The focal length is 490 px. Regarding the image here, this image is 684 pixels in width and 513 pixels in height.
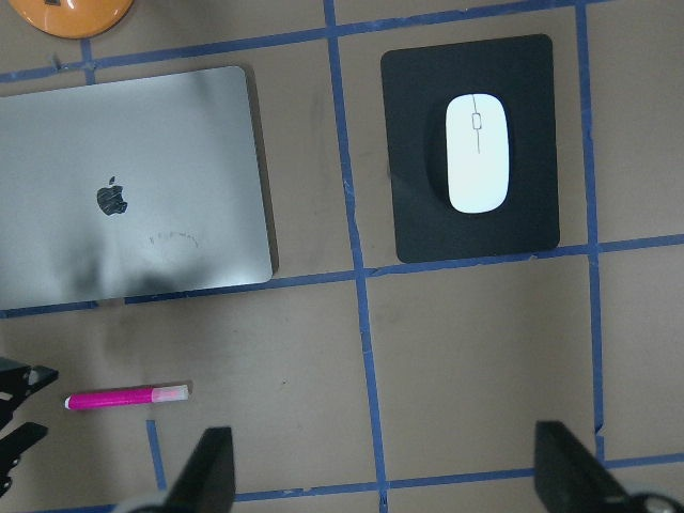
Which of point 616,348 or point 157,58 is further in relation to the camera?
point 616,348

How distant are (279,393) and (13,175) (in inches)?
13.95

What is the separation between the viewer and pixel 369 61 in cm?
48.2

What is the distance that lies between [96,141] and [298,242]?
0.738ft

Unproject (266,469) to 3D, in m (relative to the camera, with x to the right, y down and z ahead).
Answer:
(-0.091, 0.242, 0.551)

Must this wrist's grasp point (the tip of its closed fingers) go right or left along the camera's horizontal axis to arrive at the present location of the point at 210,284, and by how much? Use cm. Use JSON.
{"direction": "left", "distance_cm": 15.5}

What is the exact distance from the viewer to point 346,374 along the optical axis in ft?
1.745

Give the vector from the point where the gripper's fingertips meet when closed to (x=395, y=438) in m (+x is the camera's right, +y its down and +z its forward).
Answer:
(0.041, 0.144, 0.382)

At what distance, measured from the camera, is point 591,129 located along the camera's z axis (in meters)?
0.488

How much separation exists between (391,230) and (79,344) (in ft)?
1.174

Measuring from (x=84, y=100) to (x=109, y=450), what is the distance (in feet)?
1.238

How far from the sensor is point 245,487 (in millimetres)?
555

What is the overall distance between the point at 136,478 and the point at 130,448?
0.037m

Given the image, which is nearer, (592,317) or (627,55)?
(627,55)

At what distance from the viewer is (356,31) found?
1.570 ft

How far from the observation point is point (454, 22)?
0.475 meters

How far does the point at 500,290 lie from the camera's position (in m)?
0.514

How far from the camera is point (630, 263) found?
507 mm

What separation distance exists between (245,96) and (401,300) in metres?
0.259

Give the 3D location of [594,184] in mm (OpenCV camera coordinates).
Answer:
(247, -69, 496)

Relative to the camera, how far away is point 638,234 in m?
0.502

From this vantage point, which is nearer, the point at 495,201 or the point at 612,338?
the point at 495,201

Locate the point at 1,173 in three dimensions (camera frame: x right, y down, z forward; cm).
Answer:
(-35.3, -8.1, 49.9)

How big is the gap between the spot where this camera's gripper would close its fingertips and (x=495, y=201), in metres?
0.367

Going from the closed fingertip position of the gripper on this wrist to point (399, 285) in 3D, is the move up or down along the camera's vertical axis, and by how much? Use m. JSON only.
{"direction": "up", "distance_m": 0.026}
